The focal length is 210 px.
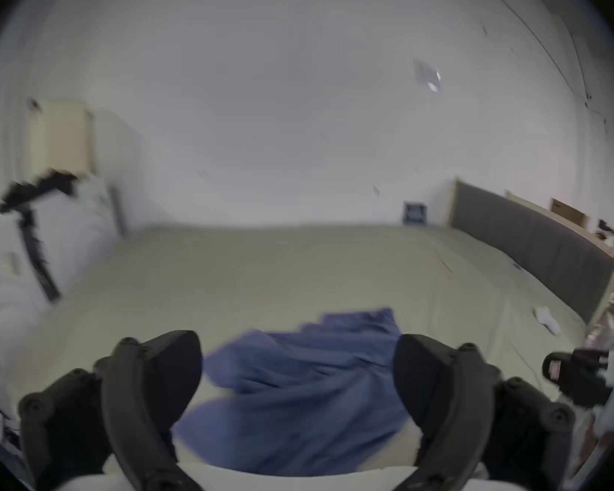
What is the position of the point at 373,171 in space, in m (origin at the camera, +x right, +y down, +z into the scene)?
(0.386, -0.428, 1.143)

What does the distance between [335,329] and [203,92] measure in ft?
4.014

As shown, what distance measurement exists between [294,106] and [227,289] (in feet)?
3.072

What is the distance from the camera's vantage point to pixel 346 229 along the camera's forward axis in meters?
1.141

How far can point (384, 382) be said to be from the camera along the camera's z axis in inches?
13.20

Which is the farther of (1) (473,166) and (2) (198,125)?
(1) (473,166)

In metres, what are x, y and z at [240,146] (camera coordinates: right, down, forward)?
(-0.346, -0.516, 0.988)

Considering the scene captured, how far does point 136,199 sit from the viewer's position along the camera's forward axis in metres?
0.989

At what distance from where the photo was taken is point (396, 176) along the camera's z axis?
1171 mm

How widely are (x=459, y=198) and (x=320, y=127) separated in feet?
3.274

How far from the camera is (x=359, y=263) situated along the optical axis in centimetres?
79.7

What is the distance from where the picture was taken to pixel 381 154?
1.107 meters

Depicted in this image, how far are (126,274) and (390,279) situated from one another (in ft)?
3.192

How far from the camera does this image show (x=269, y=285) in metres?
0.645

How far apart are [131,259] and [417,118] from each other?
170.4 cm

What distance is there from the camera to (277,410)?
0.955 ft

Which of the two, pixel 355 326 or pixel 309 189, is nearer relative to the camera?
pixel 355 326

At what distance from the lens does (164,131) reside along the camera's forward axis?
870 millimetres

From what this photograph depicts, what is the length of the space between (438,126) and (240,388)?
1616mm

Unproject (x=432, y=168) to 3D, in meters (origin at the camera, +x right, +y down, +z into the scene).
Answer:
(0.833, -0.502, 1.179)

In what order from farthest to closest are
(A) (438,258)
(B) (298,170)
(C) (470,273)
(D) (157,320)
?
(B) (298,170) → (A) (438,258) → (C) (470,273) → (D) (157,320)

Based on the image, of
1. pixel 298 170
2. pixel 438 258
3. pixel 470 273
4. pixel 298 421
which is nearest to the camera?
pixel 298 421
